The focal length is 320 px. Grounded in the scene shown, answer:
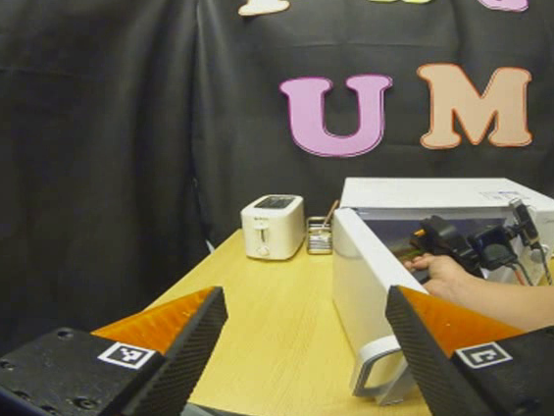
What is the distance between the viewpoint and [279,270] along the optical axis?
0.765 m

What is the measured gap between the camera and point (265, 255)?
0.773m

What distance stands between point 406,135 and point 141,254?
841 mm

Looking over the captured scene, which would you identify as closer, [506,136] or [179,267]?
[506,136]

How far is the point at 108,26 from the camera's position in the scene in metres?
0.598

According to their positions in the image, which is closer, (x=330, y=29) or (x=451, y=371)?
(x=451, y=371)

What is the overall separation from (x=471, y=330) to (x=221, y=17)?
3.325ft

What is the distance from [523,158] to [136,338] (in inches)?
39.48

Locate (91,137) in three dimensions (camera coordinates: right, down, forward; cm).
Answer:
(-46.4, -18.0, 66.0)

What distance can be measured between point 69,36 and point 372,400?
0.993 metres

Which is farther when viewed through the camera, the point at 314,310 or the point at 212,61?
the point at 212,61

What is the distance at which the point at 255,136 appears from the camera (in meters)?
0.888

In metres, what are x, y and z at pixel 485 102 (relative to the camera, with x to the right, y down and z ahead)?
(0.582, -0.324, 0.687)

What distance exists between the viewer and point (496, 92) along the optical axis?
26.24 inches

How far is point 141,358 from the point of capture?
0.249 feet

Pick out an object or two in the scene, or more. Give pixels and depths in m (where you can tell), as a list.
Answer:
- wooden tabletop (270, 306): 0.615 m
- white microwave oven (446, 203)
- toaster (273, 226): 0.733 m

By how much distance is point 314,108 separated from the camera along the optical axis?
2.688 feet

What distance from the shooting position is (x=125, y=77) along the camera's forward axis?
2.299 ft
